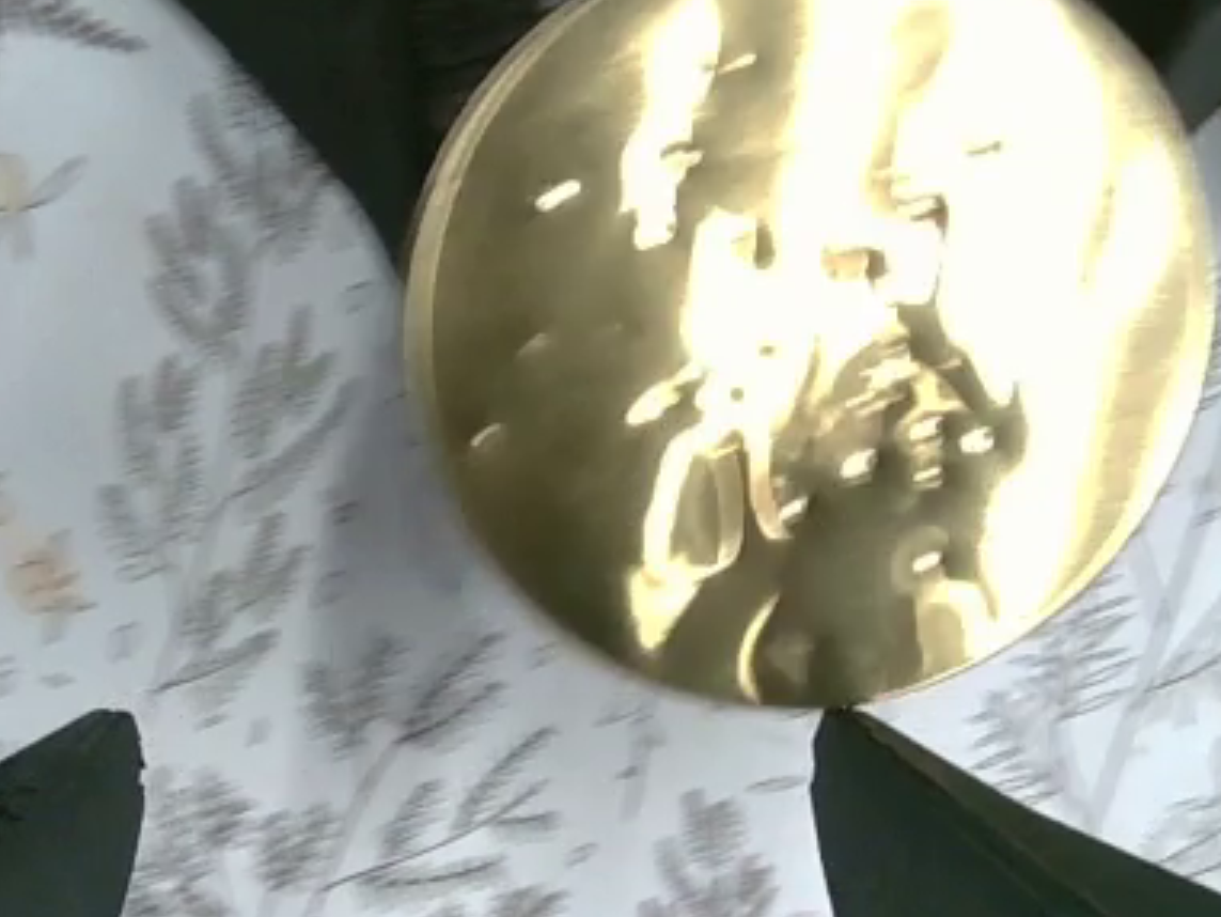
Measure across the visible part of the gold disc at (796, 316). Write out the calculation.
Real size ≈ 7.9 cm
Edge pixels: (448, 466), (1187, 149)
Size in the image = √((1187 − 448)² + (466 − 149)²) = 804 px
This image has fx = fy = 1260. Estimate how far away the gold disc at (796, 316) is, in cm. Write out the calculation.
Distance = focal length × real size ÷ size in the image = 1260 × 7.9 ÷ 804 = 12.4 cm
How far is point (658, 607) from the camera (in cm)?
13.7
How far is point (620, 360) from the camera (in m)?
0.130
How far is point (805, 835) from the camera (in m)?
0.219
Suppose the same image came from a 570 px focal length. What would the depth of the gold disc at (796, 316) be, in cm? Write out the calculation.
Distance = focal length × real size ÷ size in the image = 570 × 7.9 ÷ 804 = 5.6 cm
